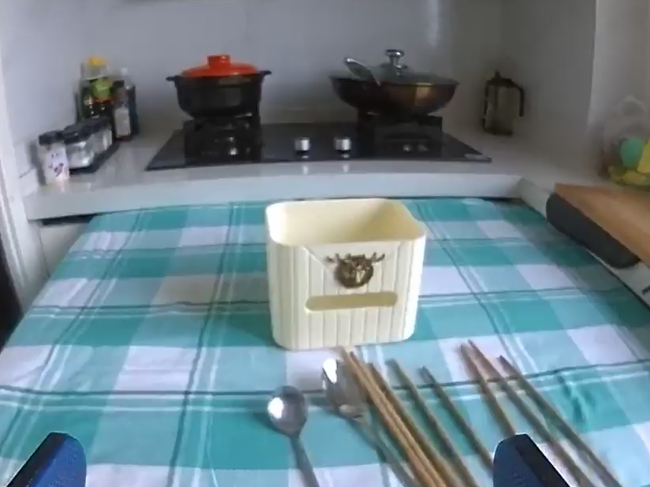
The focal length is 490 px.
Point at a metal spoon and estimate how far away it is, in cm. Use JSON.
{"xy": [345, 398], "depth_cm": 43.9}
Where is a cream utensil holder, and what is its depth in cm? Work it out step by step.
Position in the image: (345, 263)
Opposite edges: (268, 276), (421, 270)
Apparent size = √((421 - 268)² + (276 - 270)²) = 153 px
Real size ≈ 15.7 cm
Distance = focal length · real size / apparent size = 490 · 15.7 / 153 = 50.3 cm
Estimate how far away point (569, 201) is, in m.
0.75
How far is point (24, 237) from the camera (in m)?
0.88
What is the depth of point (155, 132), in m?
1.33
